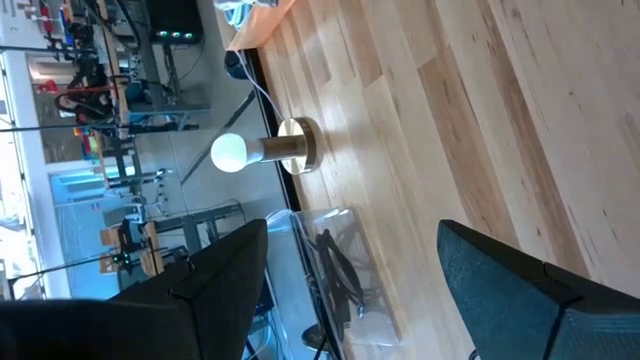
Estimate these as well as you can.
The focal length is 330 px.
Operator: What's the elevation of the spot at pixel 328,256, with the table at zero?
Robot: About 0.059 m.
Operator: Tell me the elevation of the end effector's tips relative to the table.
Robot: About 0.234 m.
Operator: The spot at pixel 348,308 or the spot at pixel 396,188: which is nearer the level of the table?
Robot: The spot at pixel 396,188.
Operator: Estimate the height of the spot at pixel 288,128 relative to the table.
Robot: About 0.016 m.
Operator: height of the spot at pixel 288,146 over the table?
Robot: About 0.033 m.
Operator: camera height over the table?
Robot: About 0.301 m.
